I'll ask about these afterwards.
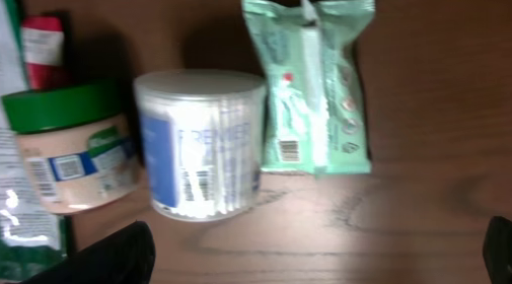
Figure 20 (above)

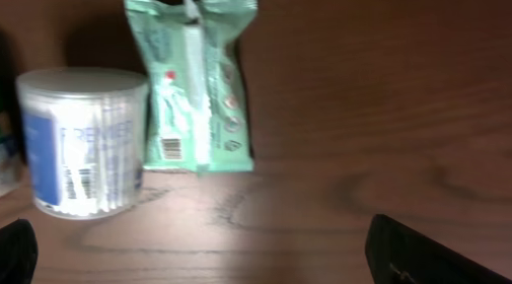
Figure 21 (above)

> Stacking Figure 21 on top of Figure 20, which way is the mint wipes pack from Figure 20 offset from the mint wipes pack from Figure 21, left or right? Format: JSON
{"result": "right"}
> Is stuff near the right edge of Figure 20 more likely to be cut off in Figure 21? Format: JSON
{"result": "no"}
